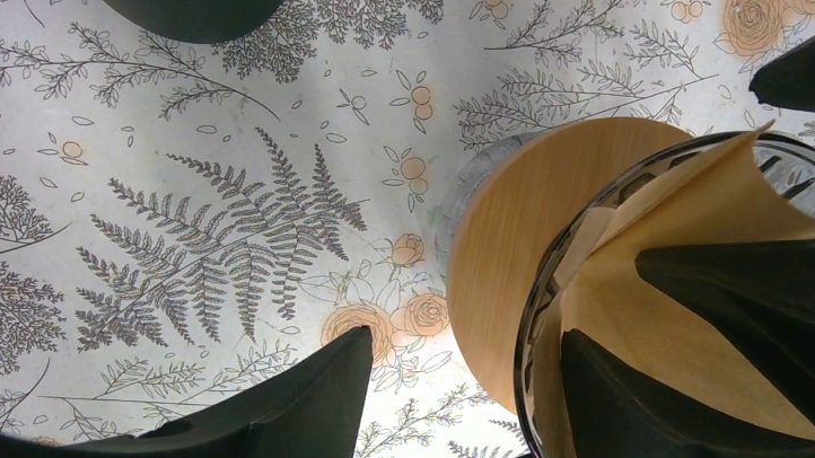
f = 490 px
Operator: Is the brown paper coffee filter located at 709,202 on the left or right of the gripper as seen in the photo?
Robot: It's right for the brown paper coffee filter located at 709,202.
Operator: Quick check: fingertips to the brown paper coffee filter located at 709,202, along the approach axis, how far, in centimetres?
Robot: Approx. 0.7 cm.
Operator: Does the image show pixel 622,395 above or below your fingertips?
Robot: In the image, pixel 622,395 is below the fingertips.
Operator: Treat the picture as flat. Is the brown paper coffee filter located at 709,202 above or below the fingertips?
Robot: The brown paper coffee filter located at 709,202 appears above the fingertips in the picture.
